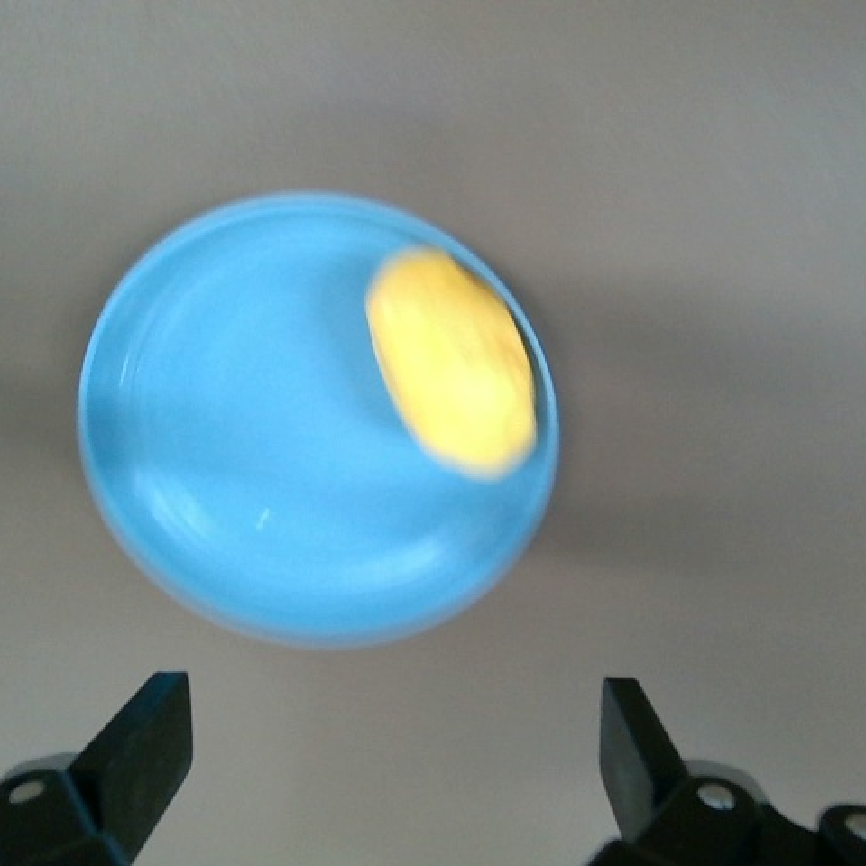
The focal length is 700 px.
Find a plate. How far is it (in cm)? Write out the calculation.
Location: (257, 469)
Opposite edges: (78, 419), (556, 419)
Span in pixels = 556 − 78 = 478 px
Physical span ≈ 19.9 cm
Depth = focal length × physical span ÷ span in pixels = 700 × 19.9 ÷ 478 = 29.1 cm
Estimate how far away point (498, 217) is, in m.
0.284
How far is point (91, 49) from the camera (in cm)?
25.4
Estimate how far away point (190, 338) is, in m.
0.284
